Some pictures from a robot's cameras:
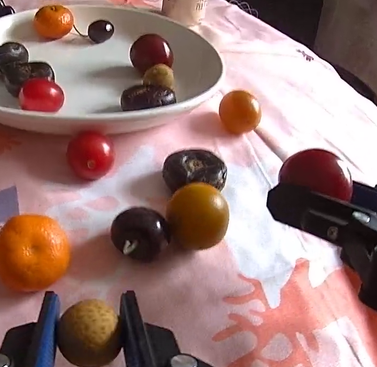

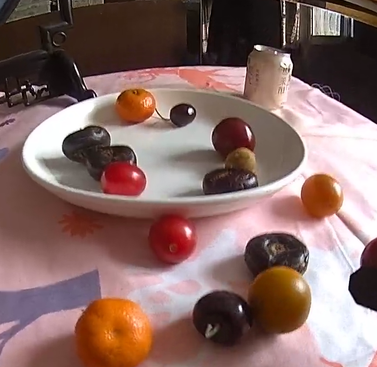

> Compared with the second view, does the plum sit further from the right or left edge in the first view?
Right.
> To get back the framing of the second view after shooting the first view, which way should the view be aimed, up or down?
Up.
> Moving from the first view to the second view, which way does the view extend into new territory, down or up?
Up.
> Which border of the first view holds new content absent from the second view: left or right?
Right.
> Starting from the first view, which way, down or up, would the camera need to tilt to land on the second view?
Up.
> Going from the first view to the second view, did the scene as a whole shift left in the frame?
No.
